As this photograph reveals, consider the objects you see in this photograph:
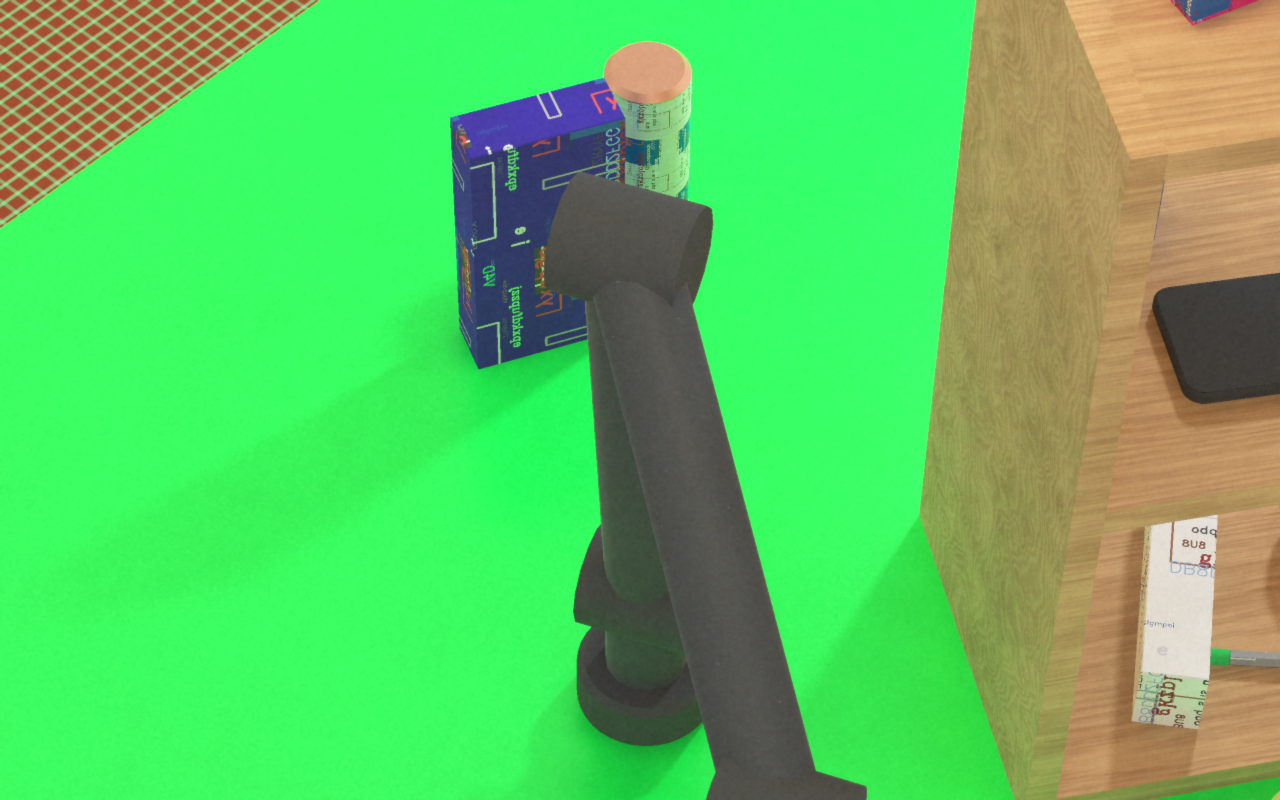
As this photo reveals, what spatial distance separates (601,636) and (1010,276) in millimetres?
347

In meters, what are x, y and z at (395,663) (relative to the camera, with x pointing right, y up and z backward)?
(-0.139, -0.150, -2.029)

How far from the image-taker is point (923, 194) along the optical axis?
2.27 meters

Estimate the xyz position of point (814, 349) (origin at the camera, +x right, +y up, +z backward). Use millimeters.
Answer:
(107, 31, -2184)

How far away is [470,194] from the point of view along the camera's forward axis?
80.87 inches

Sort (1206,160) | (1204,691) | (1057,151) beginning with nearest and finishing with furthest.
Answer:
(1206,160) < (1057,151) < (1204,691)

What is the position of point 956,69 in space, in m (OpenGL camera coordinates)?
(0.207, 0.217, -2.342)

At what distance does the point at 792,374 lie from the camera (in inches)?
85.46

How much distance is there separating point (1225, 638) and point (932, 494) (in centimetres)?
18.5

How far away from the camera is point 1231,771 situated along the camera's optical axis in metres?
1.97

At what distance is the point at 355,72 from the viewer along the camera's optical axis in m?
2.33

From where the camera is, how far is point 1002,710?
1.97 metres

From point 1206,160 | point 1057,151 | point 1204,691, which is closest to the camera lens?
point 1206,160

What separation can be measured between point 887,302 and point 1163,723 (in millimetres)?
357

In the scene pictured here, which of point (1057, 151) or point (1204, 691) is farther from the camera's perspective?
point (1204, 691)

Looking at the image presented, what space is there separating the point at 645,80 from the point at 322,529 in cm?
33.2

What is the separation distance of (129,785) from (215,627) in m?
0.12

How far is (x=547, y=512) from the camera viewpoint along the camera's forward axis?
6.891ft

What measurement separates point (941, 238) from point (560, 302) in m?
0.26

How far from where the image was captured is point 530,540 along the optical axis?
6.846 ft

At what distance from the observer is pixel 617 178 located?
2087 millimetres
